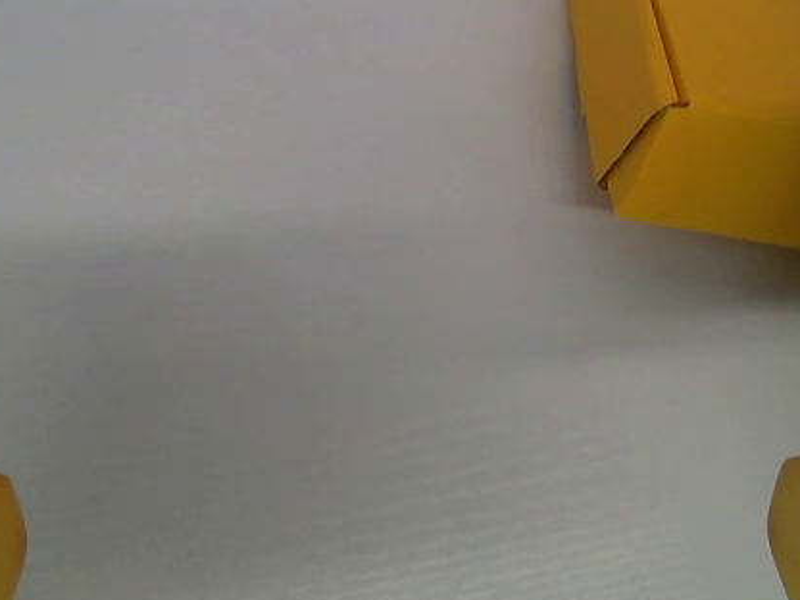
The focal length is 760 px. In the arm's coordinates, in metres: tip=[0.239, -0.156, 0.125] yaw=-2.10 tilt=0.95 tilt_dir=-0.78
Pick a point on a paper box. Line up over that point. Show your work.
Paper box: at (768, 95)
Spot straight below the gripper: (239, 553)
Error right in the image ≈ 0.120 m
Error up in the image ≈ 0.110 m
Image right, in the arm's axes = (cos(yaw), sin(yaw)) = (cos(-2.10), sin(-2.10)) = (-0.505, -0.863)
Image up, in the arm's axes = (-sin(yaw), cos(yaw)) = (0.863, -0.505)
Move = error right · image right + error up · image up = 0.120 · (-0.505, -0.863) + 0.110 · (0.863, -0.505) = (0.034, -0.159) m
Goal = tip + move = (0.239, -0.156) + (0.034, -0.159) = (0.273, -0.315) m
Distance to move = √(0.034² + (-0.159)²) = 0.163 m
Lined up already (within 0.02 m)? 0.163 ≥ 0.02, so no
